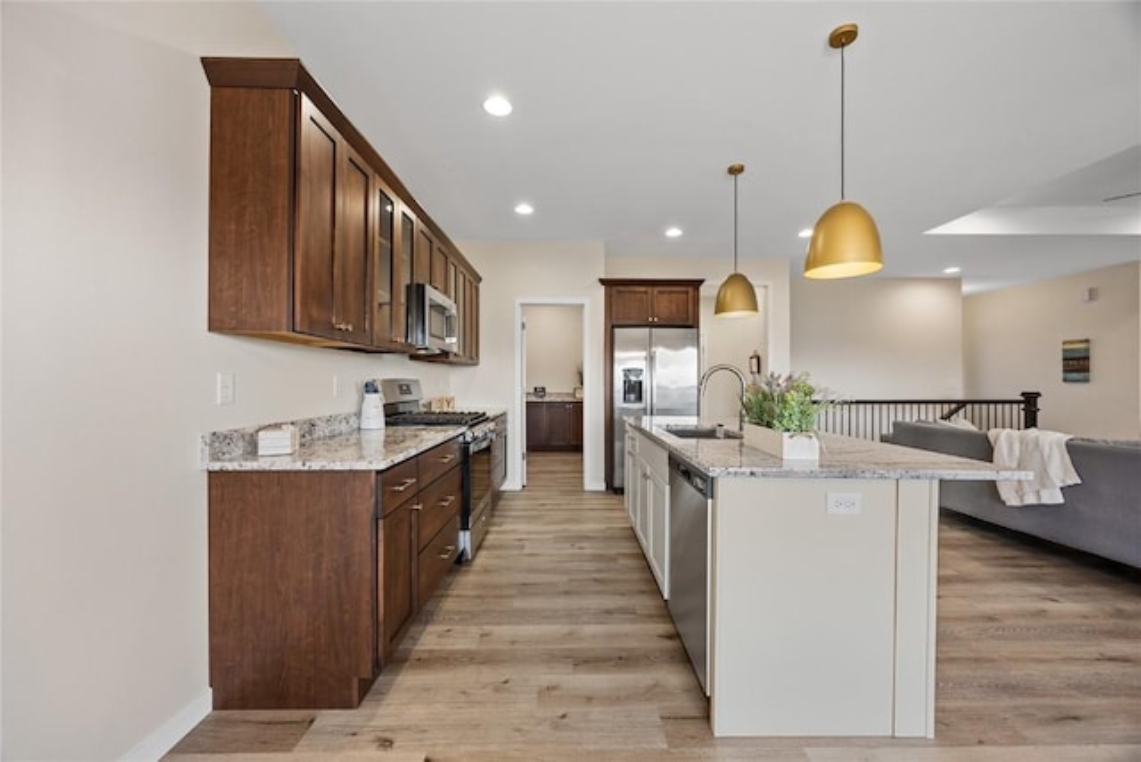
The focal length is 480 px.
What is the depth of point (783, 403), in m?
2.014
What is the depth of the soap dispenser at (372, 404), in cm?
295.5
